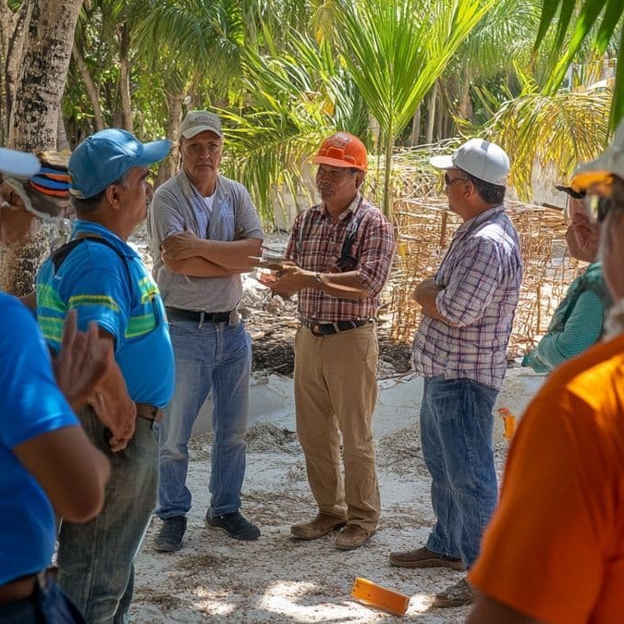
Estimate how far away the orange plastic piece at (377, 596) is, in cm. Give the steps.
Opposite edges: (352, 586), (408, 608)
Actual size ≈ 26.2 cm
Apparent size = √((408 − 352)² + (608 − 586)²) = 60 px
Focal length ≈ 1110 px
Distance = focal length × actual size ÷ apparent size = 1110 × 26.2 ÷ 60 = 484.7 cm
